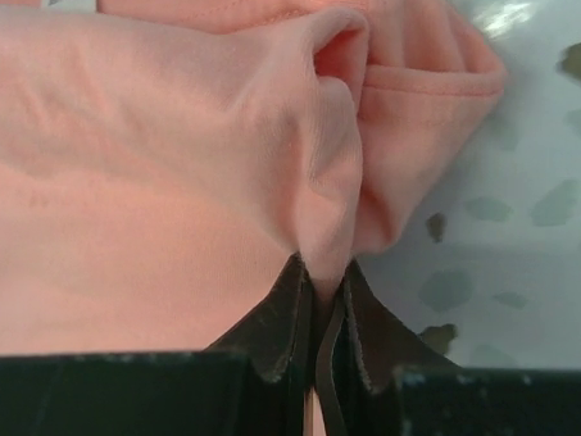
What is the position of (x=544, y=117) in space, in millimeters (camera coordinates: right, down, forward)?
(63, -25, 119)

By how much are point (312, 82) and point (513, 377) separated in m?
0.09

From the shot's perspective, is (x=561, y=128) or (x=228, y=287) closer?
(x=561, y=128)

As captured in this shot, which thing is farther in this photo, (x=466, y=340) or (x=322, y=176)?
(x=466, y=340)

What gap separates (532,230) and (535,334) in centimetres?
3.0

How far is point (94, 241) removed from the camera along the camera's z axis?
175mm

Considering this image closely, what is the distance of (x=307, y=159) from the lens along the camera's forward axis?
119mm

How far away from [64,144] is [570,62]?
142mm

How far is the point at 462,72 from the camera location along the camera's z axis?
117mm

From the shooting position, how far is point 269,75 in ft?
0.38

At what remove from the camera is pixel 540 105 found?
11.9 centimetres

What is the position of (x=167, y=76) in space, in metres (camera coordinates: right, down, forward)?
(-0.030, -0.035, 0.126)

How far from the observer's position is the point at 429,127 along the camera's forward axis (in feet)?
0.40

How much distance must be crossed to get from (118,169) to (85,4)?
0.192ft

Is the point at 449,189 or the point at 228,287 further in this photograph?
the point at 228,287

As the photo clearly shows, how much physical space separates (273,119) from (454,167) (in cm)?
5.2

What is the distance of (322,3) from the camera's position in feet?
0.40

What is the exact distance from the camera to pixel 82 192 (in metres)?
0.17

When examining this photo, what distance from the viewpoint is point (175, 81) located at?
0.12 meters

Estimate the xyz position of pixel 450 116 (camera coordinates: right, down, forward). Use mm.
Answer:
(38, -24, 118)

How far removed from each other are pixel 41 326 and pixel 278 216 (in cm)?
12.5
